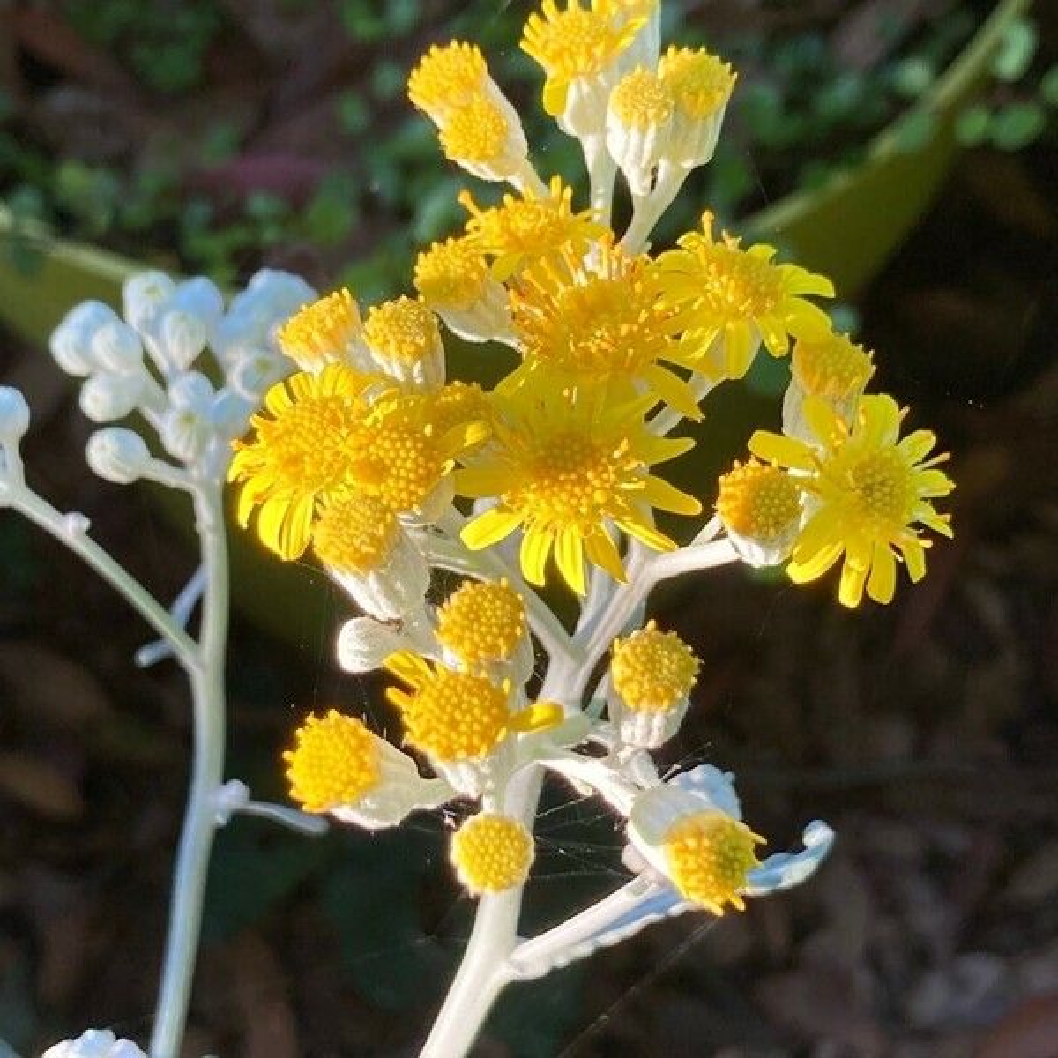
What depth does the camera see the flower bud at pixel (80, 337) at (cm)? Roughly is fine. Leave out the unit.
17
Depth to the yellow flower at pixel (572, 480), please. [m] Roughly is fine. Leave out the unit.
0.14
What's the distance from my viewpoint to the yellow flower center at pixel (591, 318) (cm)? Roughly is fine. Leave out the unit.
14
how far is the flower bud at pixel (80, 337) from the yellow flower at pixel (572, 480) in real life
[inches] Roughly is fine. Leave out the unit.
2
